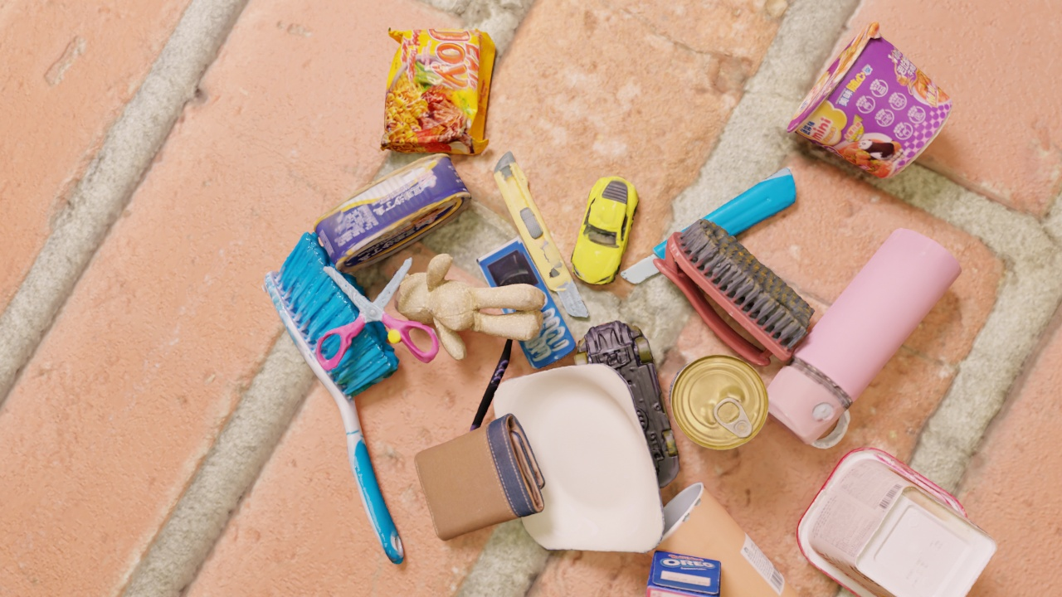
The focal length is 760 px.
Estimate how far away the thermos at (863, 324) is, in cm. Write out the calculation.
Edges: (932, 239), (792, 432)
Physical span across the line of sight ≈ 20.8 cm
Span in the image = √((932 - 792)² + (432 - 239)²) = 238 px
Depth = focal length × physical span / span in the image = 760 × 20.8 / 238 = 66.4 cm
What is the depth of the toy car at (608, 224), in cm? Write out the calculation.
Edges: (619, 177), (589, 284)
Physical span across the line of sight ≈ 10.6 cm
Span in the image = √((619 - 589)² + (284 - 177)²) = 111 px
Depth = focal length × physical span / span in the image = 760 × 10.6 / 111 = 72.6 cm
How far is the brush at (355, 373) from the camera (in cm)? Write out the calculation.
Edges: (271, 270), (403, 559)
Physical span across the line of sight ≈ 30.5 cm
Span in the image = √((403 - 271)² + (559 - 270)²) = 318 px
Depth = focal length × physical span / span in the image = 760 × 30.5 / 318 = 72.9 cm
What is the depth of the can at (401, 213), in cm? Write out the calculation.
Edges: (325, 251), (459, 175)
Physical span across the line of sight ≈ 14.7 cm
Span in the image = √((459 - 325)² + (251 - 175)²) = 154 px
Depth = focal length × physical span / span in the image = 760 × 14.7 / 154 = 72.5 cm
